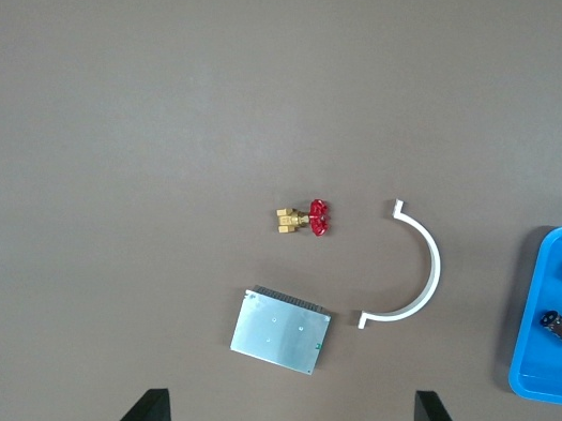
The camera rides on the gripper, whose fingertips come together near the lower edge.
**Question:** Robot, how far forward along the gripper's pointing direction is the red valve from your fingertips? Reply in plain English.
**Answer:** The remaining forward travel before the fingers are even with the red valve is 17 in.

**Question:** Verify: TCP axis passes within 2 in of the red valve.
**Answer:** Nope.

